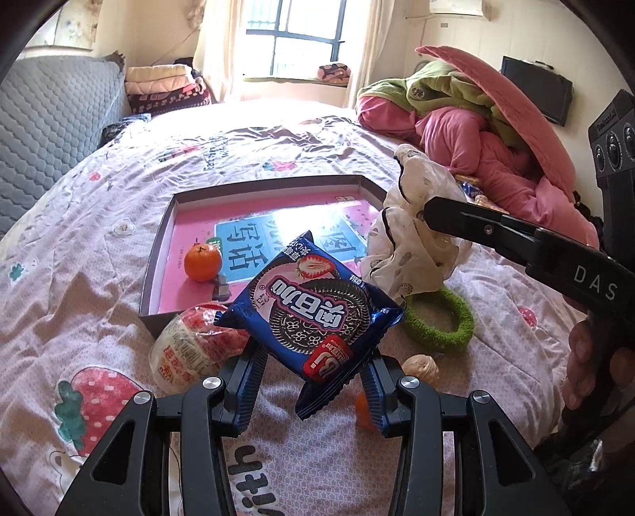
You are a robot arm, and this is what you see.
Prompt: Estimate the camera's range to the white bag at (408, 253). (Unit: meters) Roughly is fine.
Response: 0.12 m.

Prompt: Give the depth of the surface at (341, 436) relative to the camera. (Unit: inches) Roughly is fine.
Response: 5 in.

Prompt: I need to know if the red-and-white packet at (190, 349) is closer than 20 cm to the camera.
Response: Yes.

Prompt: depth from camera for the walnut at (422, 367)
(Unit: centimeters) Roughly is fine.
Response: 16 cm.

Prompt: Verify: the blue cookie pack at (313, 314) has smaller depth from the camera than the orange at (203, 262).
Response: Yes.

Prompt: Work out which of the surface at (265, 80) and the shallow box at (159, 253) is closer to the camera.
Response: The shallow box at (159, 253).

